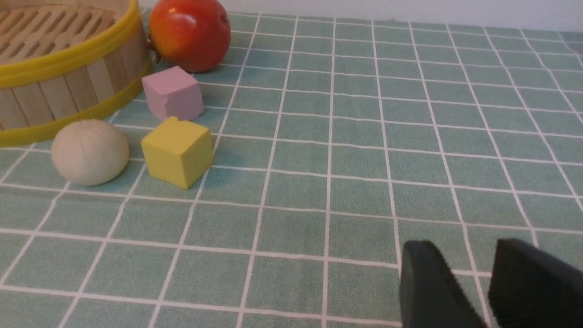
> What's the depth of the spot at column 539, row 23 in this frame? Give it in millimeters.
528 mm
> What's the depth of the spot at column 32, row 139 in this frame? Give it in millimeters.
337 mm
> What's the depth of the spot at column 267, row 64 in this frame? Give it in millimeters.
448 mm
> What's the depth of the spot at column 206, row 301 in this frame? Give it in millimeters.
244 mm
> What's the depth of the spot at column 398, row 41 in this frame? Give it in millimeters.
500 mm
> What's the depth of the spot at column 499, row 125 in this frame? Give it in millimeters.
387 mm
